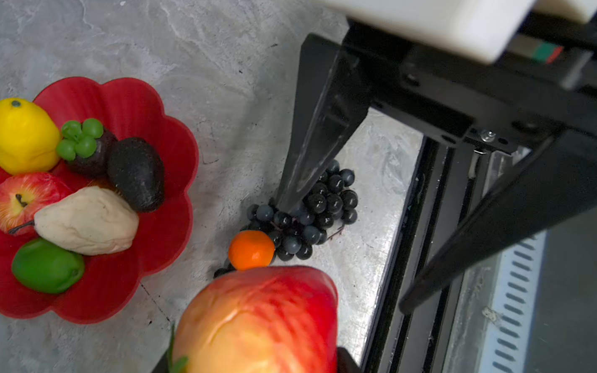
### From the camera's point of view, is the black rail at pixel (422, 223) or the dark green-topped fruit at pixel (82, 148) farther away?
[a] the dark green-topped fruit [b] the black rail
[b] the black rail

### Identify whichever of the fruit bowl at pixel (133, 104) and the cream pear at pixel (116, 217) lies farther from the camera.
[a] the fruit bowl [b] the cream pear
[a] the fruit bowl

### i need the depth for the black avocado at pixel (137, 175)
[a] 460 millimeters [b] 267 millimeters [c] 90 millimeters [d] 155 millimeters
[b] 267 millimeters

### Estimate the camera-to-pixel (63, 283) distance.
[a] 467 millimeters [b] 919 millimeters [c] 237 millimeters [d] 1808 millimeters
[c] 237 millimeters

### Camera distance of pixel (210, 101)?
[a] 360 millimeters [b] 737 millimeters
[a] 360 millimeters

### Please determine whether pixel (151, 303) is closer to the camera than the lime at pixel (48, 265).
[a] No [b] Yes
[a] No

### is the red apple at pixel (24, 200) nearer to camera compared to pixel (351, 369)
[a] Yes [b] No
[b] No

